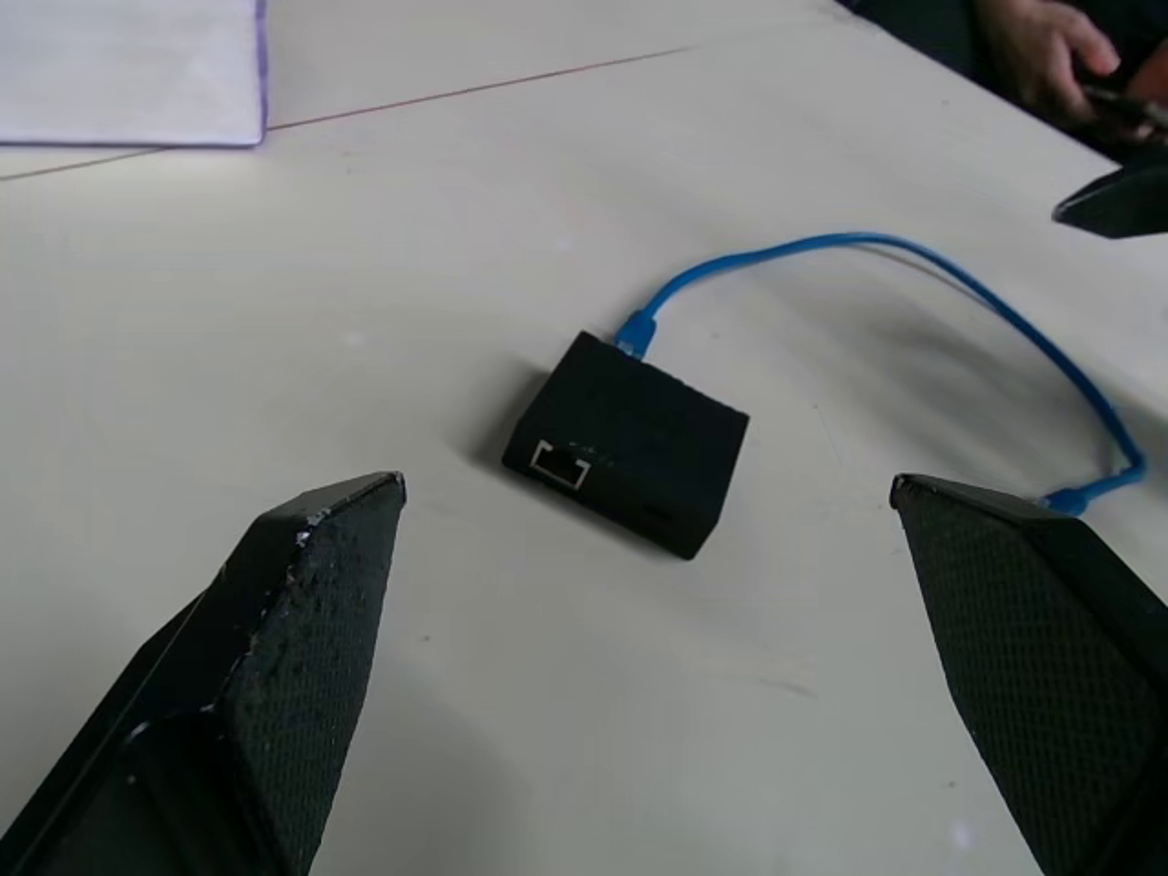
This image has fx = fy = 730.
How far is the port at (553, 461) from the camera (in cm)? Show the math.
Physical span ≈ 1.3 cm
Edge pixels: (535, 452), (584, 477)
Apparent span = √((584 − 535)² + (477 − 452)²) = 55 px
Depth = focal length × physical span / apparent span = 730 × 1.3 / 55 = 17.3 cm
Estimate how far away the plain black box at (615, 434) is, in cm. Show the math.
Physical span ≈ 5.3 cm
Edge pixels: (539, 395), (725, 491)
Apparent span = √((725 − 539)² + (491 − 395)²) = 209 px
Depth = focal length × physical span / apparent span = 730 × 5.3 / 209 = 18.5 cm
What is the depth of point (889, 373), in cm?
26.9
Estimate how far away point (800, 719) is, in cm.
15.8
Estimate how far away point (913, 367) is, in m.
0.278
